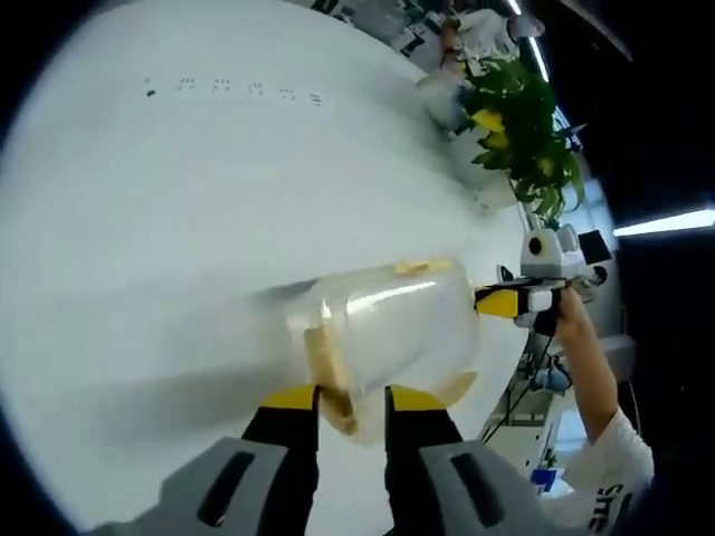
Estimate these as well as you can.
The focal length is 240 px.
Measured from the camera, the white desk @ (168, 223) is 12.6 centimeters away.
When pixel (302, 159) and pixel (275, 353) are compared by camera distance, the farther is pixel (302, 159).
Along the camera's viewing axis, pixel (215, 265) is 14.5 centimeters out.
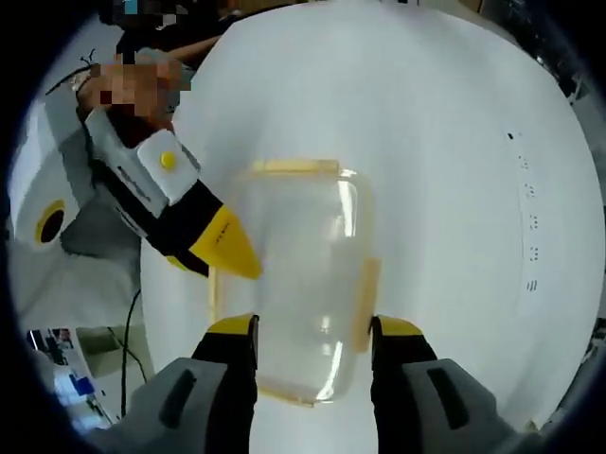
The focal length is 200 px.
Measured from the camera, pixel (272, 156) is 21.6 centimeters away.
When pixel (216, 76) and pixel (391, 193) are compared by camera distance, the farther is pixel (216, 76).
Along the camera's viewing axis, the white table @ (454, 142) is 17.2 centimeters out.
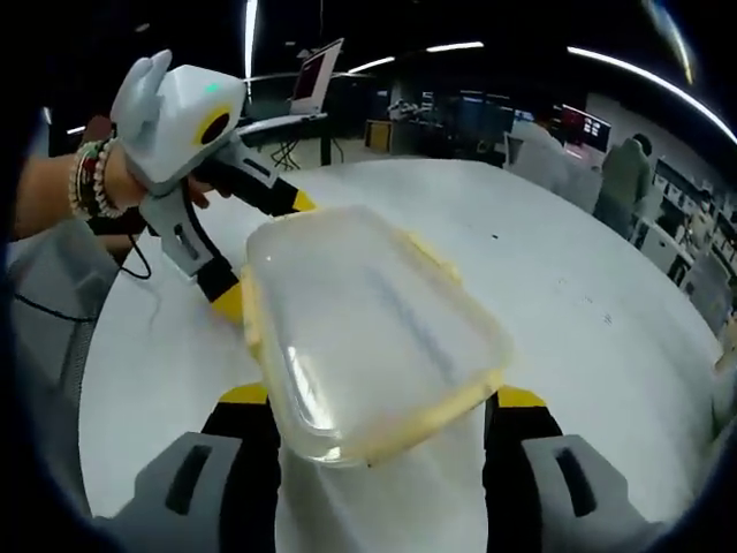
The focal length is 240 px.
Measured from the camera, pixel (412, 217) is 36.4 centimeters away.
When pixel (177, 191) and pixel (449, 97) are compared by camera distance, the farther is pixel (449, 97).
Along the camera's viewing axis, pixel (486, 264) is 27.5 centimeters out.
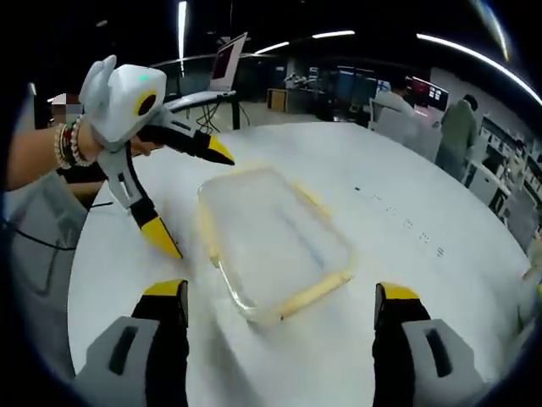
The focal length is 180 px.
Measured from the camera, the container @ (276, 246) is 22.3 centimeters away.
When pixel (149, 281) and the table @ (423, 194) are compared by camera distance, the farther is the table @ (423, 194).
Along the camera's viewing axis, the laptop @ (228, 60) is 51.6 centimeters out.
